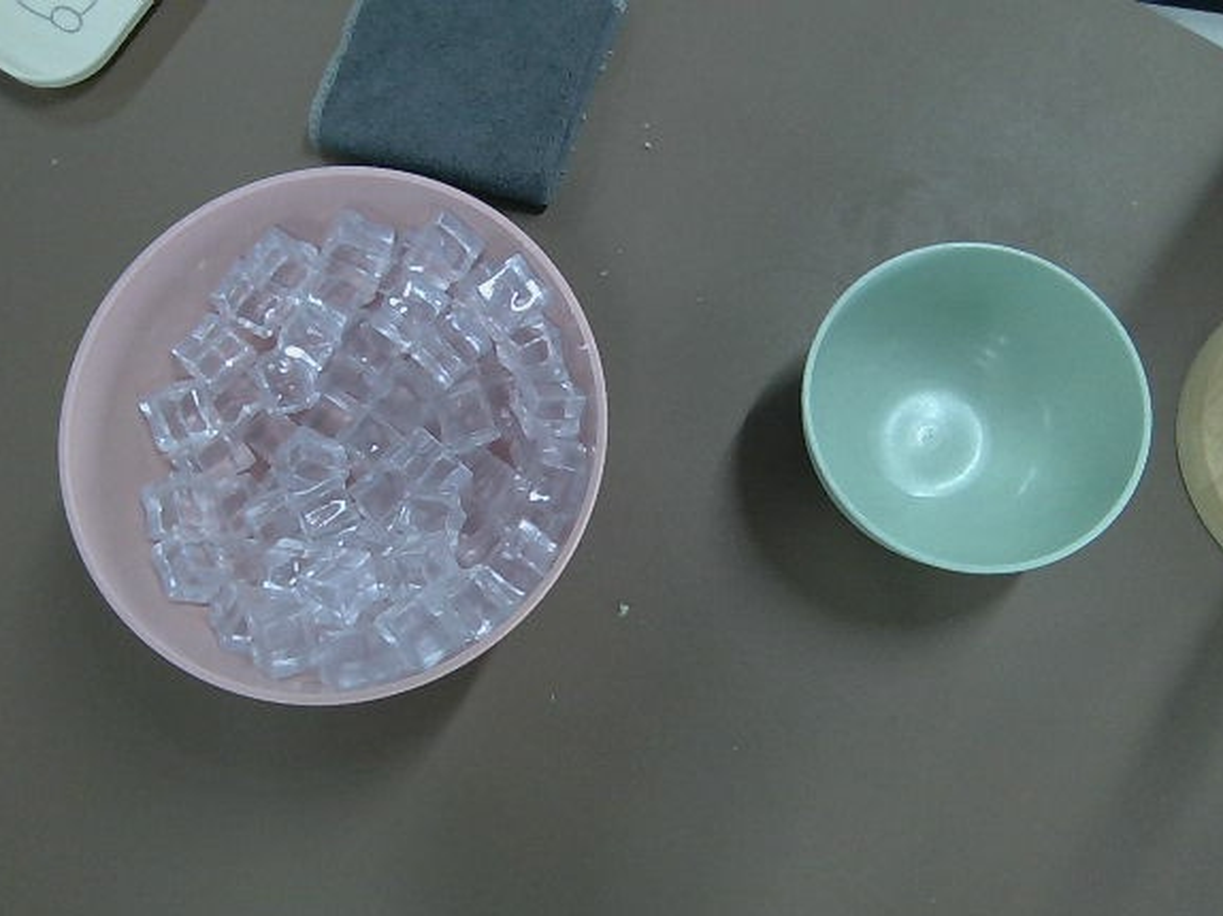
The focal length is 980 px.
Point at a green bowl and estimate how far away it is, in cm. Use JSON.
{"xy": [979, 405], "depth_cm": 42.9}
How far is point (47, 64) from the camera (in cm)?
49.0
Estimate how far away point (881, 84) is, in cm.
47.3
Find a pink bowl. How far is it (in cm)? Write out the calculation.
Position in the image: (156, 303)
Edge pixels: (60, 436), (606, 436)
Size in the image = 606 - 60 = 546 px
Actual size: about 19.5 cm
Depth = focal length * actual size / size in the image = 980 * 19.5 / 546 = 35.0 cm
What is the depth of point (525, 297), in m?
0.37
